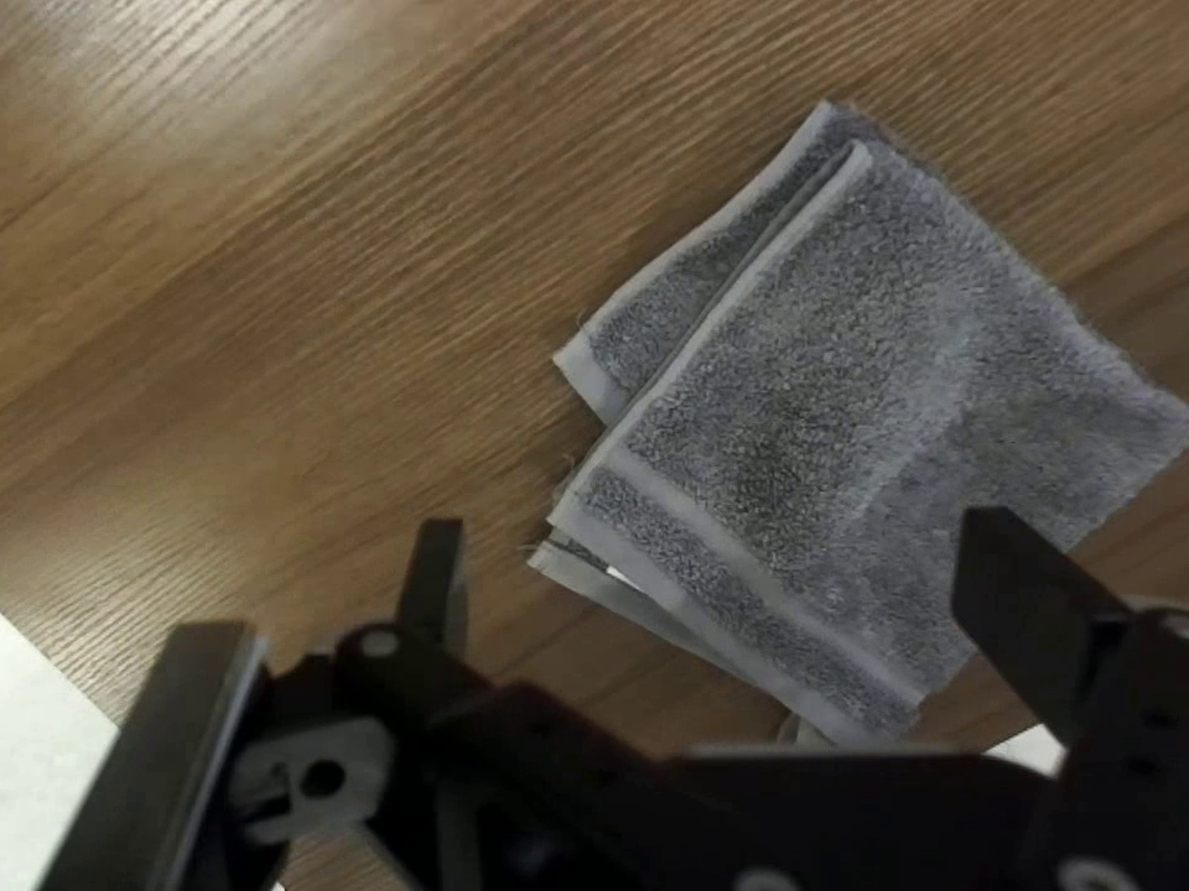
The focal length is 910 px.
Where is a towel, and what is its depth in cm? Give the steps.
Pixel: (834, 397)
Endpoints: (660, 636), (1010, 247)
Apparent span = sqrt((1010 - 660)^2 + (636 - 247)^2) = 523 px
True span ≈ 18.0 cm
Distance from the camera = focal length * true span / apparent span = 910 * 18.0 / 523 = 31.3 cm
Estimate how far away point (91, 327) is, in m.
0.32
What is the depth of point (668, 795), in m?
0.08
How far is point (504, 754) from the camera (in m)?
0.09
